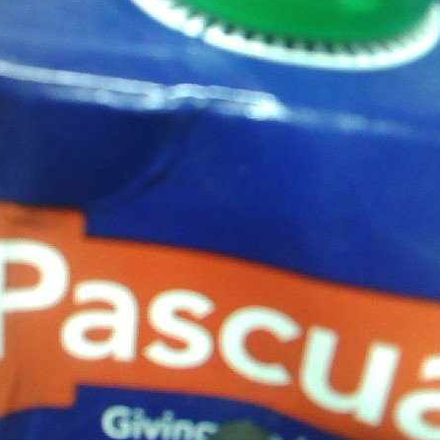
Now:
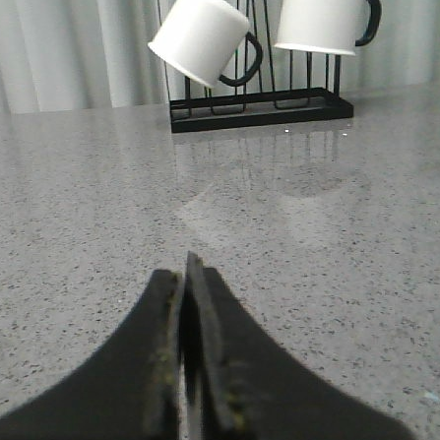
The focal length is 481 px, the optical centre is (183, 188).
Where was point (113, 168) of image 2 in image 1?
out of view
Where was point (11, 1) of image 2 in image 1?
out of view
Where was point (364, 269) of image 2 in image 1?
out of view
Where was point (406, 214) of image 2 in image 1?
out of view
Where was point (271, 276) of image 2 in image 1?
out of view
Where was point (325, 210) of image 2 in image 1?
out of view
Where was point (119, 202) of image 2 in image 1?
out of view
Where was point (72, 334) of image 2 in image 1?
out of view
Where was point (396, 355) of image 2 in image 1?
out of view
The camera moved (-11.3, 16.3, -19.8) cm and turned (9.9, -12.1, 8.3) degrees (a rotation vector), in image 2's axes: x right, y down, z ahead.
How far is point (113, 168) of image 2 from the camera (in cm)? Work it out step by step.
Match in image 1: out of view, so can't triangulate
Depth by eye ≈ 49.4 cm
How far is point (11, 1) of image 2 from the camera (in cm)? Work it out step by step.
Match in image 1: out of view, so can't triangulate
Depth by eye ≈ 71.8 cm
